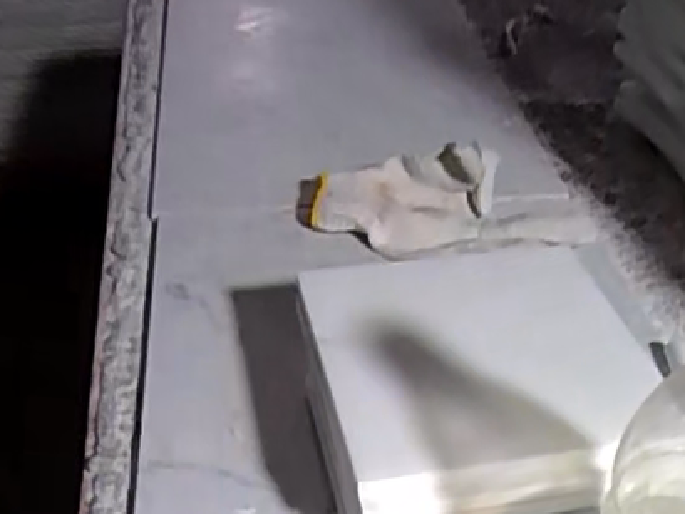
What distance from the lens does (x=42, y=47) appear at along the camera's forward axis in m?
2.018

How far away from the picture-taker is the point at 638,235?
0.693 metres

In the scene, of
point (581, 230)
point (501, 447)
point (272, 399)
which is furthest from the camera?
point (581, 230)

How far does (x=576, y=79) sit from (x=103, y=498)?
719 millimetres

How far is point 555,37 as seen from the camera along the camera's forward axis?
0.988 meters

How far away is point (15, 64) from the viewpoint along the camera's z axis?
205.4 centimetres

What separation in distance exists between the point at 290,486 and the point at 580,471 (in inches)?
5.95

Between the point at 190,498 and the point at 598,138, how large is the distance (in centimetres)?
50.7

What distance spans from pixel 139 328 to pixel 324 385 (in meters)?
0.183

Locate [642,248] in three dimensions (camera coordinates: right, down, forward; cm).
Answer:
(21.3, -0.6, 67.9)

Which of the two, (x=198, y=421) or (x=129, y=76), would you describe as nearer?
(x=198, y=421)

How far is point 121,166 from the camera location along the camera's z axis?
77.2cm

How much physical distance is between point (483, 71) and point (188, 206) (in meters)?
0.396

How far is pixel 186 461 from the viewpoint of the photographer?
48.8 cm

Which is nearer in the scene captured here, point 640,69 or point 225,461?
point 225,461

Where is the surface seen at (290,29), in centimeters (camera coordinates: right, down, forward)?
(-5.1, -22.5, 98.6)

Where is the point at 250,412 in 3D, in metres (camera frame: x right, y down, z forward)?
(-0.050, 0.085, 0.523)

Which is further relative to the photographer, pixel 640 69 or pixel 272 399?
pixel 640 69

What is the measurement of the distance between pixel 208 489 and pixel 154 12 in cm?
71.8

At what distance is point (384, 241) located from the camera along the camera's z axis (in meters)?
0.649

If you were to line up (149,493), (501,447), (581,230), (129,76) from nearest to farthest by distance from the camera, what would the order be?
(501,447) < (149,493) < (581,230) < (129,76)

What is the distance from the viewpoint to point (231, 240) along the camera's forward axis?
0.671 m

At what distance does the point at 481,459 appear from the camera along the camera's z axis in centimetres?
39.2
